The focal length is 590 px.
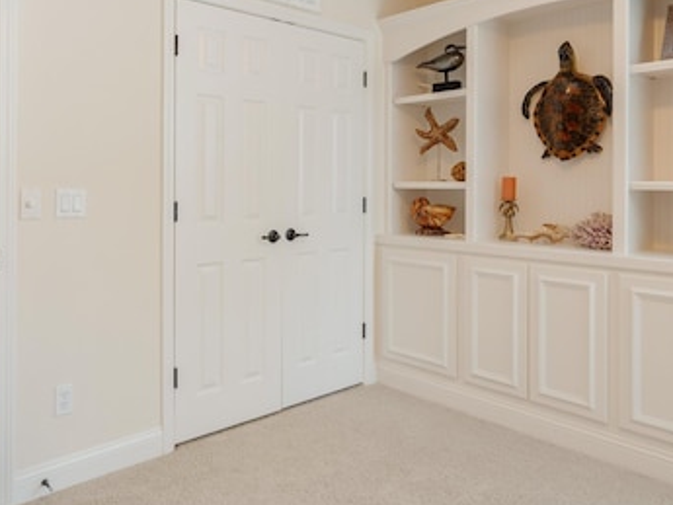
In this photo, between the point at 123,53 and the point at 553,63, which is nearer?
the point at 123,53

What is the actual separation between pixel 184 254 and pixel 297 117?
39.4 inches

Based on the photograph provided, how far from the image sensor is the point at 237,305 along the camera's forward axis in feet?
10.0

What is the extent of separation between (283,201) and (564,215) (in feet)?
4.96

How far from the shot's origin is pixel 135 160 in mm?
2585

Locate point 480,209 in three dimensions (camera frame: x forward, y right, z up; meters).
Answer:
(3.24, 0.78, 0.24)

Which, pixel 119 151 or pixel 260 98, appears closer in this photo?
pixel 119 151

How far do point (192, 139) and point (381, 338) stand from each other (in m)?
1.74

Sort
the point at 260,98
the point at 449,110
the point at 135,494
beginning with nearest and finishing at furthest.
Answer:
the point at 135,494
the point at 260,98
the point at 449,110

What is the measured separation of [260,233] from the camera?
3.12 metres

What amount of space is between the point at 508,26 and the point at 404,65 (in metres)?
0.67

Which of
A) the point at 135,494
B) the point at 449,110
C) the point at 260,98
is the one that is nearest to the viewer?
the point at 135,494

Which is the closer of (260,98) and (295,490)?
(295,490)

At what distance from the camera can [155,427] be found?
2764 millimetres

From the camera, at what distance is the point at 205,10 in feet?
9.11

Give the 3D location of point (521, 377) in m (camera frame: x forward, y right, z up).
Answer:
(3.07, 0.93, -0.62)

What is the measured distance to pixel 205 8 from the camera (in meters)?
2.78

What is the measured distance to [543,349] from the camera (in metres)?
2.97

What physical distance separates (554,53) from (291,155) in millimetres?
1531

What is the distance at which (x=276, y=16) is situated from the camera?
307cm

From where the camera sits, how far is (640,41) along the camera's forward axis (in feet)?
9.07

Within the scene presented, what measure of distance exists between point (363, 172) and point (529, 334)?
1.34m

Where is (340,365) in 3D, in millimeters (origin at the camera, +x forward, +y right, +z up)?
(3607, 19, -664)
